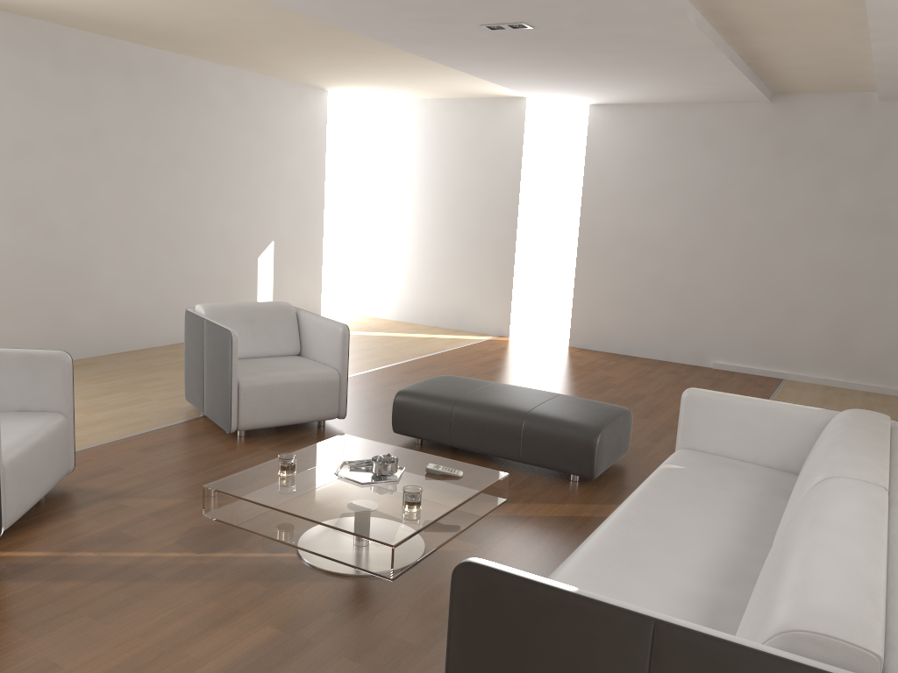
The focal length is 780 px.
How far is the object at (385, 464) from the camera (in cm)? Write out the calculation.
Endpoints: (371, 460), (398, 460)
Real size: about 11.2 cm
Size in pixels = 398 - 371 = 27 px
Depth = focal length * real size / size in pixels = 780 * 11.2 / 27 = 323.6 cm
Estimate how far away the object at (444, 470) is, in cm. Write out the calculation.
Endpoints: (426, 467), (463, 474)
Real size: about 16.5 cm
Size in pixels = sqrt((463 - 426)^2 + (474 - 467)^2) = 38 px
Depth = focal length * real size / size in pixels = 780 * 16.5 / 38 = 338.7 cm
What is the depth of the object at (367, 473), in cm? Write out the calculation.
Endpoints: (334, 474), (405, 470)
Real size: about 29.9 cm
Size in pixels = sqrt((405 - 334)^2 + (474 - 470)^2) = 71 px
Depth = focal length * real size / size in pixels = 780 * 29.9 / 71 = 328.5 cm
